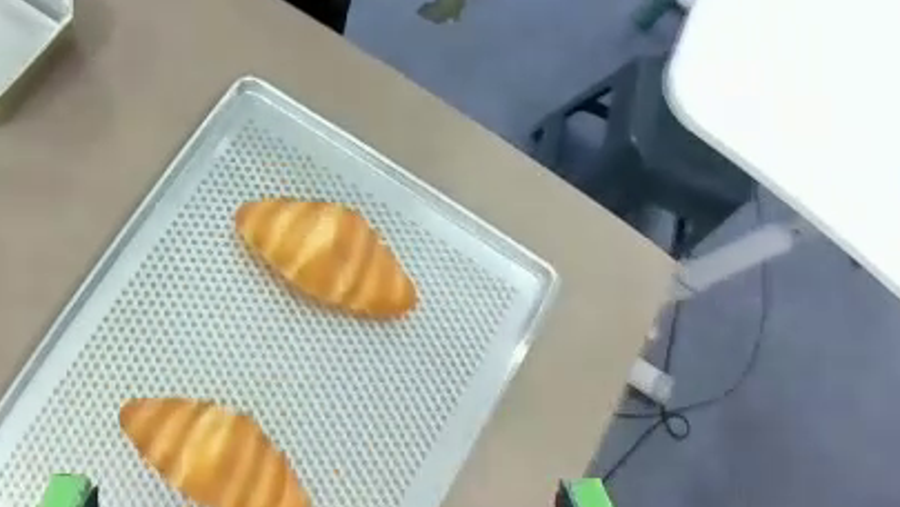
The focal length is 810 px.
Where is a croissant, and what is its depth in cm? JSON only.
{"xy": [207, 448], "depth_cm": 51.6}
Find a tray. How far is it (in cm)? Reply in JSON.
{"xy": [374, 405], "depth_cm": 59.2}
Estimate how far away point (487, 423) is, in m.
0.602
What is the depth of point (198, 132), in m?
0.616
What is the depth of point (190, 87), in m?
0.637
